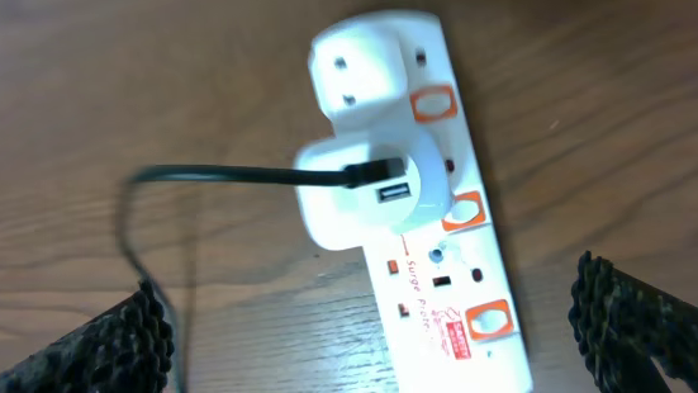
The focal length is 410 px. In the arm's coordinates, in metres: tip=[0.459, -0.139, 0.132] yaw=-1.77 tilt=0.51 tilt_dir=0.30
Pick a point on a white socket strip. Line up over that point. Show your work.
White socket strip: pixel (447, 309)
Spot straight below the gripper: (415, 237)
Offset right in the picture ≈ 0.016 m
Offset up in the picture ≈ -0.035 m
Picture right, in the arm's axes = (cos(yaw), sin(yaw)) = (cos(-1.77), sin(-1.77)) = (-0.198, -0.980)
Picture up, in the arm's axes = (-sin(yaw), cos(yaw)) = (0.980, -0.198)
Move = offset right × picture right + offset up × picture up = 0.016 × (-0.198, -0.980) + (-0.035) × (0.980, -0.198) = (-0.037, -0.009) m
Target = tip + move = (0.459, -0.139) + (-0.037, -0.009) = (0.422, -0.148) m
Distance to move = √((-0.037)² + (-0.009)²) = 0.038 m
Lined up to begin with (within 0.02 m)? 0.038 ≥ 0.02, so no
